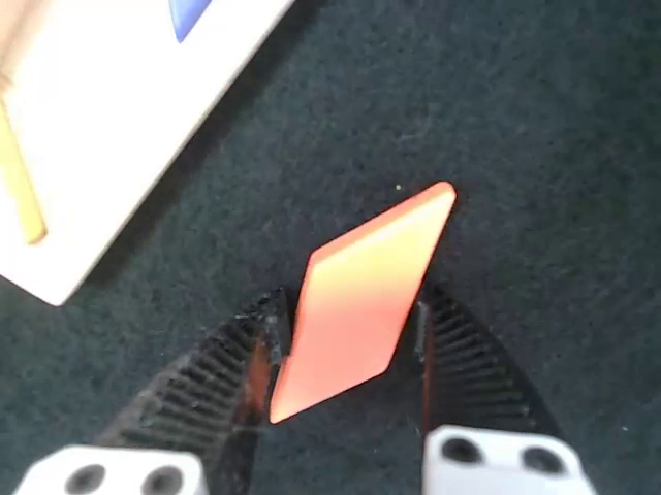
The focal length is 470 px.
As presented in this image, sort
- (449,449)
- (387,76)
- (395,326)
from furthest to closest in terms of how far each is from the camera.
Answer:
(395,326)
(387,76)
(449,449)

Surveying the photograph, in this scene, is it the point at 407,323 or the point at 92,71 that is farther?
the point at 407,323

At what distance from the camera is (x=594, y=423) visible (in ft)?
0.452

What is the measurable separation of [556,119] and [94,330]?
0.120 meters

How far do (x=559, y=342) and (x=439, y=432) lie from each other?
0.207 ft

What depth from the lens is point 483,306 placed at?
12.1cm

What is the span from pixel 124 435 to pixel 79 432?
6.1 cm

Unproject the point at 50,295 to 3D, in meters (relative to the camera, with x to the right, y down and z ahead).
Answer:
(-0.063, 0.013, 0.107)

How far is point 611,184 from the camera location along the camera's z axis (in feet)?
0.358

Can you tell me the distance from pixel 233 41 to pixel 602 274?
10.3cm

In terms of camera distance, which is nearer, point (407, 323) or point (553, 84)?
point (553, 84)

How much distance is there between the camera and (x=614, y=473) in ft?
0.480

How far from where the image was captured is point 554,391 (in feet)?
0.434

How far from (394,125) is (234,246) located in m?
0.046

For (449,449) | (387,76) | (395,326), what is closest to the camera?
(449,449)

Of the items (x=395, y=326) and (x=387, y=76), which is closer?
(x=387, y=76)

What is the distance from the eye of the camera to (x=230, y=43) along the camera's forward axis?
91 millimetres

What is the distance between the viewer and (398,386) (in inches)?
5.12

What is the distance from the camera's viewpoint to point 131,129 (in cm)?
9.7

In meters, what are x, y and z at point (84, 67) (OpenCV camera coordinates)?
(-0.048, -0.034, 0.093)

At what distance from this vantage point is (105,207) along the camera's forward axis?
0.103m

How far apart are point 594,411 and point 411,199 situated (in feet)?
0.286

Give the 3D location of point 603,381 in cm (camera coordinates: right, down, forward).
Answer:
(7.8, 3.9, 13.2)
